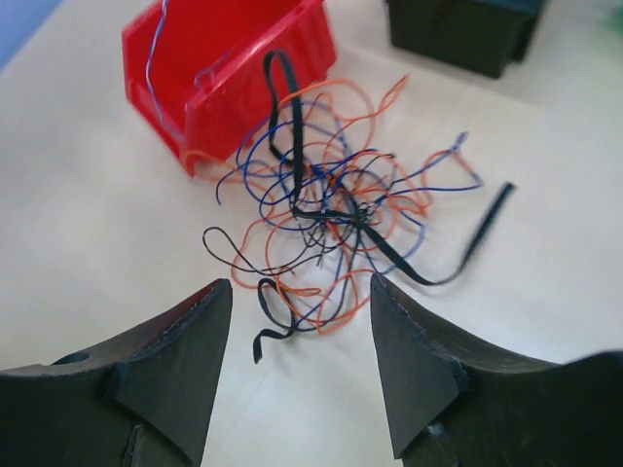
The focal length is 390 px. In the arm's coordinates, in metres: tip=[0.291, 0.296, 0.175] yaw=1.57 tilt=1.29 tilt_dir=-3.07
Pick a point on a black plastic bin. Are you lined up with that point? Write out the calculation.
Black plastic bin: at (479, 36)
Going straight down, the gripper lands at: (356, 339)
Error right in the picture ≈ 0.111 m
Error up in the picture ≈ 0.204 m
Picture right, in the arm's axes = (cos(yaw), sin(yaw)) = (cos(1.57), sin(1.57)) = (0.001, 1.000)
Picture up, in the arm's axes = (-sin(yaw), cos(yaw)) = (-1.000, 0.001)
Move = error right · picture right + error up · picture up = 0.111 · (0.001, 1.000) + 0.204 · (-1.000, 0.001) = (-0.204, 0.111) m
Target = tip + move = (0.291, 0.296) + (-0.204, 0.111) = (0.087, 0.407) m
Distance to move = √((-0.204)² + 0.111²) = 0.232 m
Lined up (within 0.02 m)? 0.232 ≥ 0.02, so no
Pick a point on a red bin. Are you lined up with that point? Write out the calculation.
Red bin: at (204, 70)
Going straight down, the gripper lands at: (356, 339)
Error right in the picture ≈ -0.132 m
Error up in the picture ≈ 0.261 m
Picture right, in the arm's axes = (cos(yaw), sin(yaw)) = (cos(1.57), sin(1.57)) = (0.001, 1.000)
Picture up, in the arm's axes = (-sin(yaw), cos(yaw)) = (-1.000, 0.001)
Move = error right · picture right + error up · picture up = -0.132 · (0.001, 1.000) + 0.261 · (-1.000, 0.001) = (-0.261, -0.132) m
Target = tip + move = (0.291, 0.296) + (-0.261, -0.132) = (0.030, 0.164) m
Distance to move = √((-0.261)² + (-0.132)²) = 0.292 m
Lined up (within 0.02 m)? 0.292 ≥ 0.02, so no
